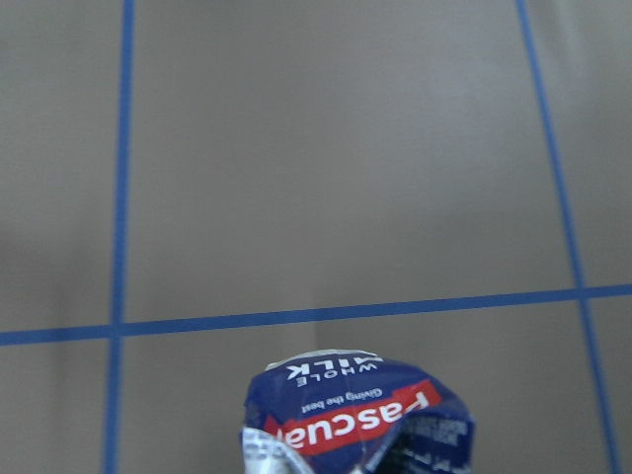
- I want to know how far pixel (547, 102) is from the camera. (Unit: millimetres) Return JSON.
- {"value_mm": 466}
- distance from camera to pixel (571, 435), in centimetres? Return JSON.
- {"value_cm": 38}
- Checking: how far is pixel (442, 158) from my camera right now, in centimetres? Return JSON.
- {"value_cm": 43}
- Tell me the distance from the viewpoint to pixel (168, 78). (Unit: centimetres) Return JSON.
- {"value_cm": 41}
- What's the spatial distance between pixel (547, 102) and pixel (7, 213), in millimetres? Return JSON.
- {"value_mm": 503}
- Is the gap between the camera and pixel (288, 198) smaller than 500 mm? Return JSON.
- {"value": true}
